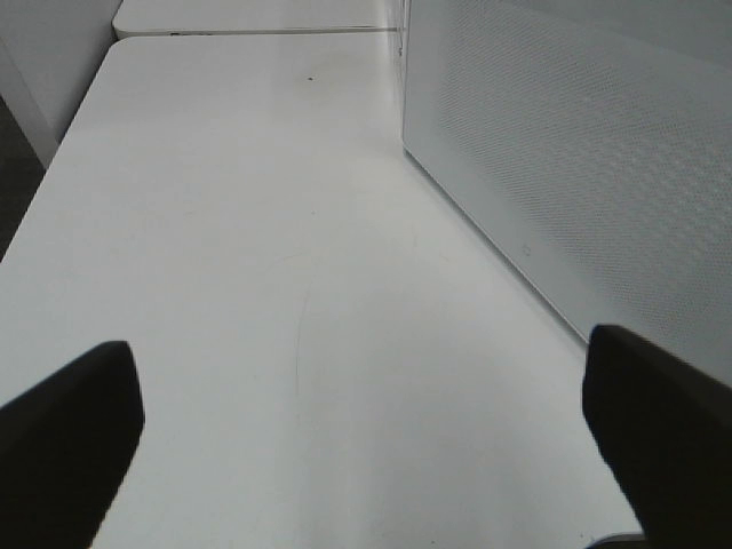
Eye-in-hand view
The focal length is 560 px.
What depth would a depth sensor at the camera report for the spot at (102,278), in centimetres? Answer: 45.5 cm.
Distance, the spot at (278,87) to the spot at (507,420), in centimetres? Answer: 43.2 cm.
is the spot at (136,434) closer than 5.4 cm to the camera
Answer yes or no. Answer: No.
Along the viewing direction, how far away is the spot at (103,106), in centimetres? Answer: 60.7 cm.
depth from camera for the spot at (278,87)
[centimetres] Answer: 62.9 cm.
Could you estimate how far the spot at (80,532) is from the camera, in centimetres? Answer: 9.8 cm.
